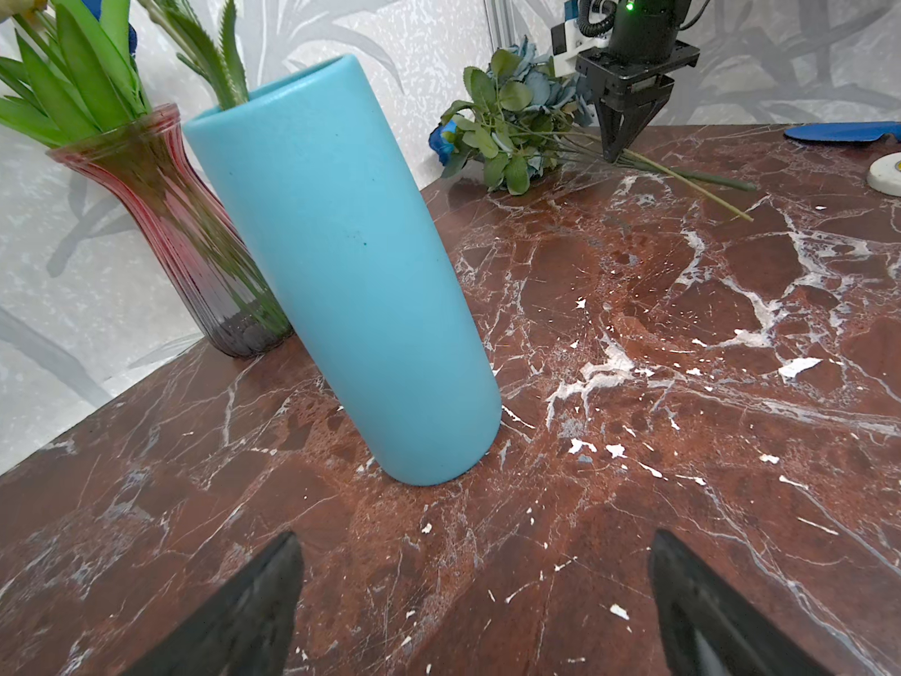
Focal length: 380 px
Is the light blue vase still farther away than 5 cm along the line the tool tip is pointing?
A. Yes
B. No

A.

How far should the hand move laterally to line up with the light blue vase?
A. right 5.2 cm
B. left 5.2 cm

B.

